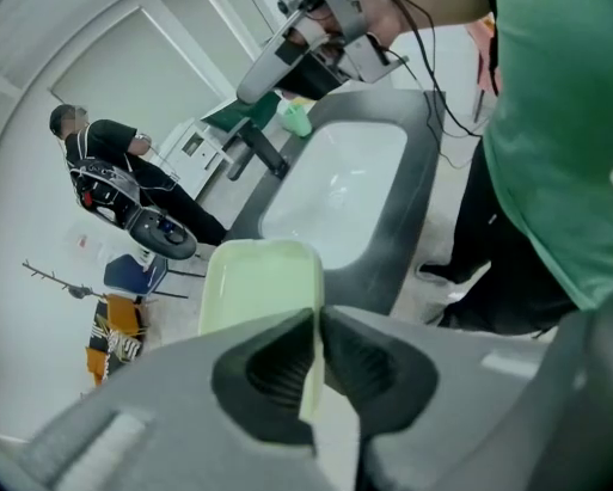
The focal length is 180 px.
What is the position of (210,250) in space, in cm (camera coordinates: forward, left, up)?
(176.9, 99.2, -6.9)

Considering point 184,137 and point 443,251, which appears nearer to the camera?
point 443,251

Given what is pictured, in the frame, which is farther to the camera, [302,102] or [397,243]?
[302,102]

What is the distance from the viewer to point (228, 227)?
1.741 metres

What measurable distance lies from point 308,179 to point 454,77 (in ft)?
5.275

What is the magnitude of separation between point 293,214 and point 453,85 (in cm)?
171.5

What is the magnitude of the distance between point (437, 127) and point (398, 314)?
873 mm

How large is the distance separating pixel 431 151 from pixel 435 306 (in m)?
0.820

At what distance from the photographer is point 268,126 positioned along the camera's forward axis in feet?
7.127

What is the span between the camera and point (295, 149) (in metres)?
0.510

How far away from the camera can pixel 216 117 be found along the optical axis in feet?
5.664

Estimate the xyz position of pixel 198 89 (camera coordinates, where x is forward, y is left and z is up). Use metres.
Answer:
(1.807, 1.598, 2.210)

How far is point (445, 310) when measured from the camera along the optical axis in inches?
29.73

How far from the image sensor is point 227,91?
2020 mm

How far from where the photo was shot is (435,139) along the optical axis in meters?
0.319

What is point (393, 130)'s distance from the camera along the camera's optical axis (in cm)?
38.1

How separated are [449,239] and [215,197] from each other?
234.5 cm

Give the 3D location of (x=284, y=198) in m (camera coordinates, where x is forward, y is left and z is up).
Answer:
(0.474, 0.059, 0.125)

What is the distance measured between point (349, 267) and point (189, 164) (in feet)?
7.395

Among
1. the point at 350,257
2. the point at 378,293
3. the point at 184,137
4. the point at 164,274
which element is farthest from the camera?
the point at 184,137

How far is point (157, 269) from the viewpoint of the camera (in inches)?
52.89

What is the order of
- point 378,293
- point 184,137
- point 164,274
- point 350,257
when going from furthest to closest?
point 184,137
point 164,274
point 350,257
point 378,293
